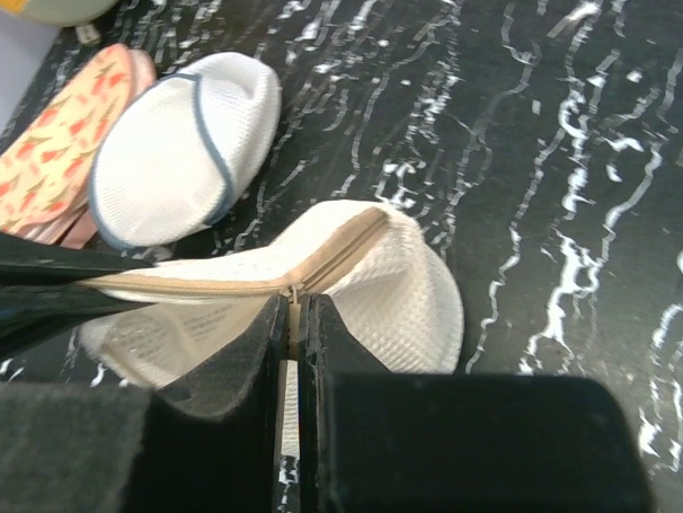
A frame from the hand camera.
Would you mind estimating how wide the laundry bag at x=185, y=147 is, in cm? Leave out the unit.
19.8
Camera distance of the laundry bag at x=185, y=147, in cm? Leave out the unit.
41.9
